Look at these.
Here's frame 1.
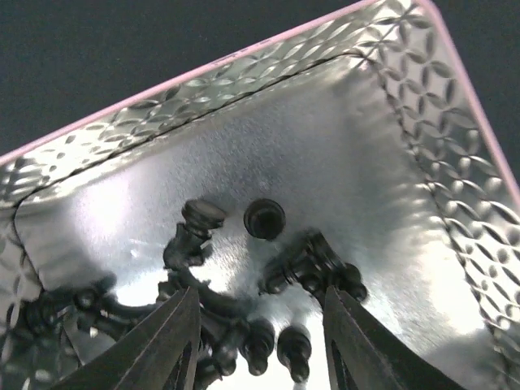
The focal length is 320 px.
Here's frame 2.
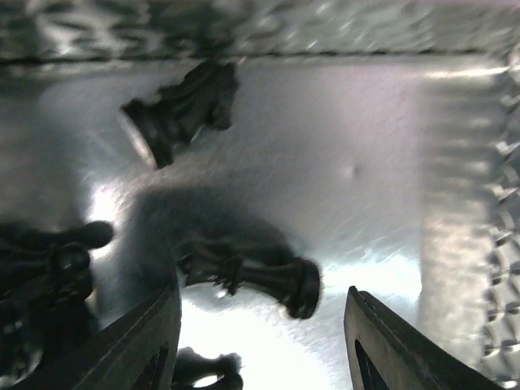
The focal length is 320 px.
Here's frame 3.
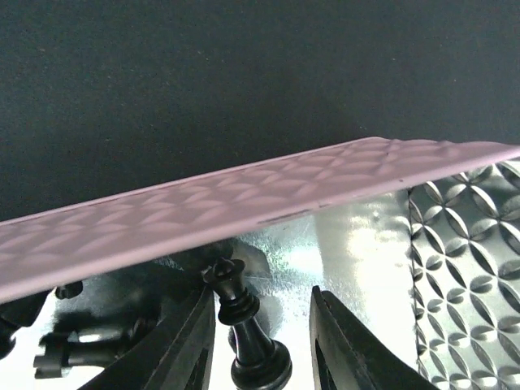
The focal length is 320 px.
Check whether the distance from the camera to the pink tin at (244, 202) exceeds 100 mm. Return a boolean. False
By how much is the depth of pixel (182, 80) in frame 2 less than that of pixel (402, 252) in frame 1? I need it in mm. 61 mm.
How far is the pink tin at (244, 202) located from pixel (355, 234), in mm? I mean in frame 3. 68 mm.
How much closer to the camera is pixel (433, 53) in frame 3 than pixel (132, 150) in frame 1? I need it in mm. 22 mm.
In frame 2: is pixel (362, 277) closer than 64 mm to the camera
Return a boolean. False
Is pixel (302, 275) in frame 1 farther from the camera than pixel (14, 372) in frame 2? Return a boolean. True
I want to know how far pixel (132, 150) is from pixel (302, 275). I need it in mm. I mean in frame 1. 89 mm.
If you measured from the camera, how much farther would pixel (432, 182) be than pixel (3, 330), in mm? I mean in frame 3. 36 mm.
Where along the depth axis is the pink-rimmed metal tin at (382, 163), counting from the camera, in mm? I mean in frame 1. 142 mm.
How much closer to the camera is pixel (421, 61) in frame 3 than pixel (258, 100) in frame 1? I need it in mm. 27 mm.
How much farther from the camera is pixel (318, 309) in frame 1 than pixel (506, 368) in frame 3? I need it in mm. 45 mm.
